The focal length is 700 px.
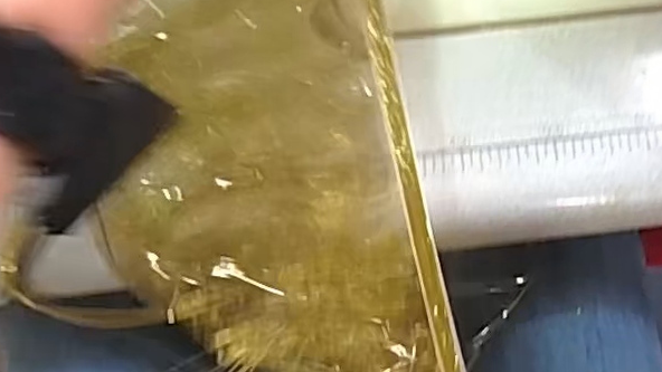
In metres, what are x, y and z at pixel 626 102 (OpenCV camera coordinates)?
(0.161, -0.046, 0.372)

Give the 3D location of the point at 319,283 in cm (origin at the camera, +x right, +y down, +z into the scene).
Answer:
(-0.5, 5.1, 36.9)

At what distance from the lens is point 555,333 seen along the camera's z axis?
1.461ft

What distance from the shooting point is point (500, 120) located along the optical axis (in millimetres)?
377

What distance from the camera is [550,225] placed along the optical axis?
0.376m

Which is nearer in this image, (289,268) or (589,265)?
(289,268)

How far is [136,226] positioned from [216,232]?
40 mm

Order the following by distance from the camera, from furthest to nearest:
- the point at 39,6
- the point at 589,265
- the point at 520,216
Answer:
the point at 589,265, the point at 520,216, the point at 39,6

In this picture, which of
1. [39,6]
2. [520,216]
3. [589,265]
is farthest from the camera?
[589,265]

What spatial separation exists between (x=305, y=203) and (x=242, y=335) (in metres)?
0.104

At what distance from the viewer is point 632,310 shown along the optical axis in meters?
0.454

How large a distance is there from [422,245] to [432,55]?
124mm

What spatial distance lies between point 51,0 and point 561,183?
0.251m

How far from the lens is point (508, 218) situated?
37.3 cm

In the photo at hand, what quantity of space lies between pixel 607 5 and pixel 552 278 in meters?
0.173

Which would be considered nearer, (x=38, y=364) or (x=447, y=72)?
(x=447, y=72)

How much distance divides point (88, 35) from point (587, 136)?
0.247m

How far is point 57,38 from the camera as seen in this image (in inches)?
9.90

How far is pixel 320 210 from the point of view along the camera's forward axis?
36.8cm

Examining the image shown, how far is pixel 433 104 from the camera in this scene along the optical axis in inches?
15.09

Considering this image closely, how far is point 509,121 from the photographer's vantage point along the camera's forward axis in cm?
37.7

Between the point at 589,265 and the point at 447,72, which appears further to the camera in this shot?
the point at 589,265

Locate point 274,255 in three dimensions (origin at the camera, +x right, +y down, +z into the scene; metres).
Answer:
(-0.028, 0.037, 0.375)
